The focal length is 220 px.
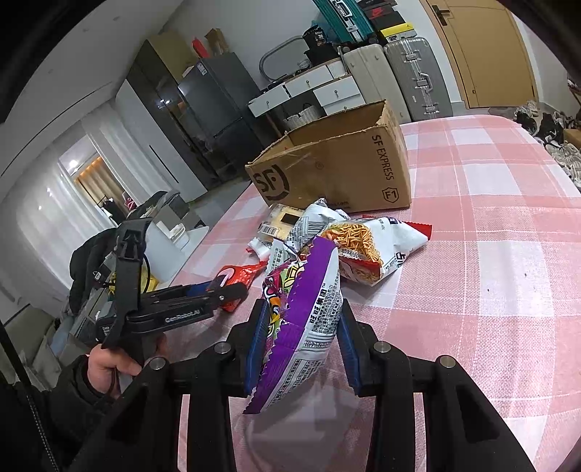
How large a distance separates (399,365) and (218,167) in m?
3.372

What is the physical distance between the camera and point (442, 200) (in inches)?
9.44

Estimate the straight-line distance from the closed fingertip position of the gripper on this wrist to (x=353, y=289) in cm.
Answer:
10.6

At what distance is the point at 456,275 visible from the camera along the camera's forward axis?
17.0cm

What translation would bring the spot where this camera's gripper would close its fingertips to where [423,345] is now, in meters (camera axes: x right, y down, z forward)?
(0.098, 0.040, 0.018)

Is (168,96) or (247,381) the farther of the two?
(168,96)

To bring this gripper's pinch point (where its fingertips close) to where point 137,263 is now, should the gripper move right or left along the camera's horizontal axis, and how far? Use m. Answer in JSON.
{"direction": "left", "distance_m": 0.157}

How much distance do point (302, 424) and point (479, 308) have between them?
0.583 feet

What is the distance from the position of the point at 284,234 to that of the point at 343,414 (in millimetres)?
212

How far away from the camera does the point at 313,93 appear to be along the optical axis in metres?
1.782

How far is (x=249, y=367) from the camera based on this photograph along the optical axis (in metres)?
0.069

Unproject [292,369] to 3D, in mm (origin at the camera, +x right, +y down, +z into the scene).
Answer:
(-3, 54, 91)

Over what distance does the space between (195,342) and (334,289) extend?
269 mm

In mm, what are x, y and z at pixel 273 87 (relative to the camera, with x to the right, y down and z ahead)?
(-267, -1613, 1774)

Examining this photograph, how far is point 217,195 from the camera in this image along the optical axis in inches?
123.99

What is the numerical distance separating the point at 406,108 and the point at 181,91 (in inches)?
99.61

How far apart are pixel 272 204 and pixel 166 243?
2.170 ft

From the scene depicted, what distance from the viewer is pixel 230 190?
2.919 m

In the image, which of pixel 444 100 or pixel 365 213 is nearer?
pixel 365 213

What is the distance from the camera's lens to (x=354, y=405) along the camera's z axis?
0.462ft

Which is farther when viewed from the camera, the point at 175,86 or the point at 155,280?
the point at 175,86

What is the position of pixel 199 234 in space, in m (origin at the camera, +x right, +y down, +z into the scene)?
(-0.461, -0.071, 0.953)

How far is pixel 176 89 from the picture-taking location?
2.007 meters

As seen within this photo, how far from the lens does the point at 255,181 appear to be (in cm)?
32.8

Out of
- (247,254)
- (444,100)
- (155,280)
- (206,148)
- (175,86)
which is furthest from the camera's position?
(206,148)

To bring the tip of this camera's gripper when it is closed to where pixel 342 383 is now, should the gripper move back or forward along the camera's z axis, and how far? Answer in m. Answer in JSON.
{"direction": "forward", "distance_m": 0.029}

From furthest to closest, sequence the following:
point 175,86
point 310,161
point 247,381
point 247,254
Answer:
point 175,86
point 247,254
point 310,161
point 247,381
